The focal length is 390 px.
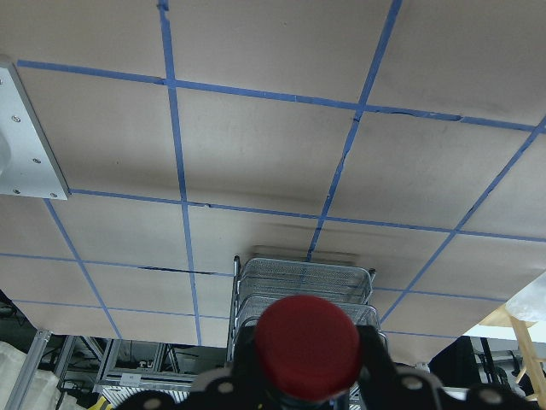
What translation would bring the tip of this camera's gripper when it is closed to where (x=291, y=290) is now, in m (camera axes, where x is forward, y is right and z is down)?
(0.671, 0.019, 0.124)

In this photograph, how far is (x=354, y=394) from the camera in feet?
0.510

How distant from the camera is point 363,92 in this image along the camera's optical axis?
48.3cm

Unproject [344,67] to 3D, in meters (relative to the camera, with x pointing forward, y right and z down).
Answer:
(0.457, 0.078, -0.159)

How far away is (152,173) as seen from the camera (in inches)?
24.27

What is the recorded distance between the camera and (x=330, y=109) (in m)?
0.505

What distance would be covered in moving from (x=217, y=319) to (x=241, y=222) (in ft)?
1.482

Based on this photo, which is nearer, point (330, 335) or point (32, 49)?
point (330, 335)

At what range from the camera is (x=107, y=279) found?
907 mm

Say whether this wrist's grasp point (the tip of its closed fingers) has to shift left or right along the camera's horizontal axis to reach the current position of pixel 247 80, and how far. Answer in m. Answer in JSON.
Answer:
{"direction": "left", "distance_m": 0.047}

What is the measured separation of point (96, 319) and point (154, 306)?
22.1 cm

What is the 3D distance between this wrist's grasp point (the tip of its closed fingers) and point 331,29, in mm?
363

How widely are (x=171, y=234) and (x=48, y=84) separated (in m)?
0.338

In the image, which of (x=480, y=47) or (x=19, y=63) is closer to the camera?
(x=480, y=47)

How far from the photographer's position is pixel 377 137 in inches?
21.19

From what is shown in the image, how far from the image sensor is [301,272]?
808mm

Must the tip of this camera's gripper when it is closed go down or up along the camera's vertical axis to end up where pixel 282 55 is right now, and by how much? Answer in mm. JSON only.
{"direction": "up", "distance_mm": 228}

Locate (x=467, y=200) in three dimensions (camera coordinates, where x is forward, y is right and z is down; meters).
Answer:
(0.628, 0.303, -0.006)

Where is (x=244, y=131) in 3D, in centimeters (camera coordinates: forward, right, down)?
(54.0, -4.4, -10.0)

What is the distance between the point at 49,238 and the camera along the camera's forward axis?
778 mm

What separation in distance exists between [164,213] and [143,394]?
0.612m

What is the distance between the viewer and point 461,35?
16.58 inches

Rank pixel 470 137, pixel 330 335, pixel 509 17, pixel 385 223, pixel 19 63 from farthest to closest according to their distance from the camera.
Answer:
1. pixel 385 223
2. pixel 470 137
3. pixel 19 63
4. pixel 509 17
5. pixel 330 335

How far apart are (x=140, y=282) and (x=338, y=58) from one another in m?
0.691

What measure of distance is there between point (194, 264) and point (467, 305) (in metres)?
0.635

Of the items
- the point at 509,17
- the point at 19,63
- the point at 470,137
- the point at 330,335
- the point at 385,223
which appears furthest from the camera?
the point at 385,223
